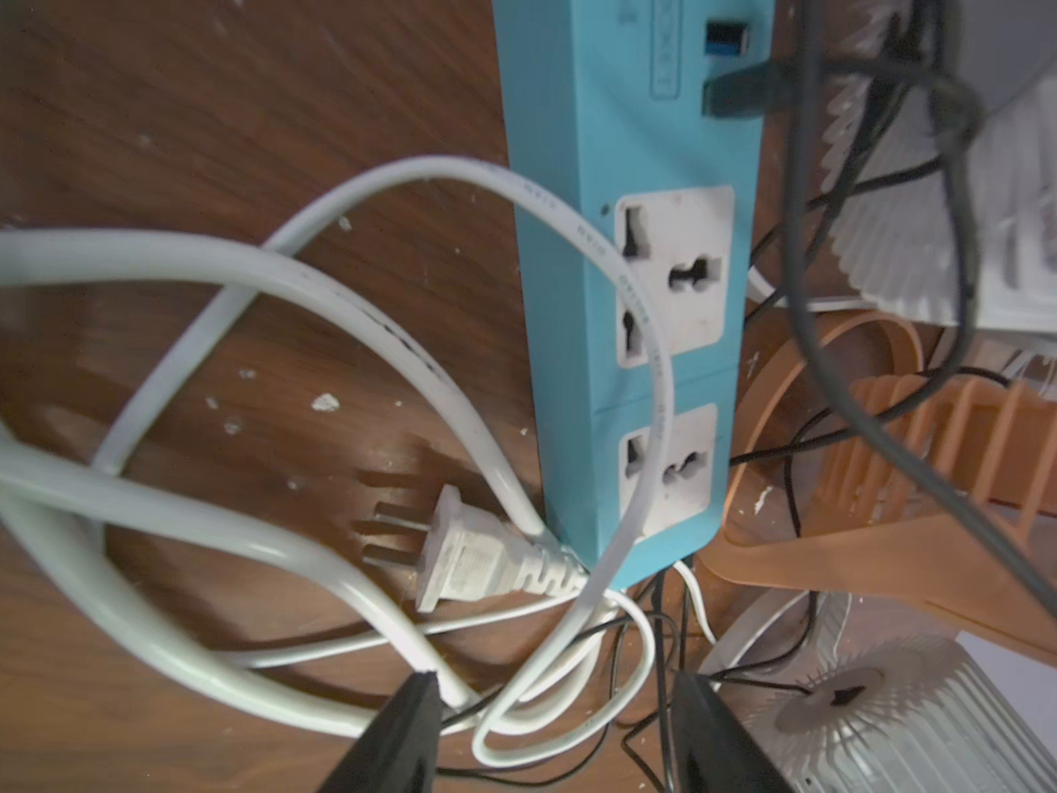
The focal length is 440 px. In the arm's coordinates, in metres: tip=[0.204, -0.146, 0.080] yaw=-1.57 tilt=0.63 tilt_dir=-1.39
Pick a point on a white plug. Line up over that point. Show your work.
White plug: pixel (479, 560)
Where the gripper would land: (481, 575)
Gap right in the image ≈ 0.000 m
Gap up in the image ≈ 0.005 m
Image right, in the arm's axes = (cos(yaw), sin(yaw)) = (cos(-1.57), sin(-1.57)) = (0.001, -1.000)
Image up, in the arm's axes = (-sin(yaw), cos(yaw)) = (1.000, 0.001)
Move = gap right × image right + gap up × image up = 0.000 × (0.001, -1.000) + 0.005 × (1.000, 0.001) = (0.005, 0.000) m
New position = tip + move = (0.204, -0.146) + (0.005, 0.000) = (0.209, -0.146) m
Length of the move = √(0.005² + 0.000²) = 0.005 m
Lined up before moving (within 0.02 m)? 0.005 < 0.02, so yes
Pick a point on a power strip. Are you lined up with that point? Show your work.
Power strip: pixel (606, 67)
Where the gripper would land: (481, 575)
Gap right in the image ≈ 0.024 m
Gap up in the image ≈ 0.107 m
Image right, in the arm's axes = (cos(yaw), sin(yaw)) = (cos(-1.57), sin(-1.57)) = (0.001, -1.000)
Image up, in the arm's axes = (-sin(yaw), cos(yaw)) = (1.000, 0.001)
Move = gap right × image right + gap up × image up = 0.024 × (0.001, -1.000) + 0.107 × (1.000, 0.001) = (0.107, -0.024) m
New position = tip + move = (0.204, -0.146) + (0.107, -0.024) = (0.311, -0.170) m
Length of the move = √(0.107² + (-0.024)²) = 0.110 m
Lined up (within 0.02 m)? 0.110 ≥ 0.02, so no
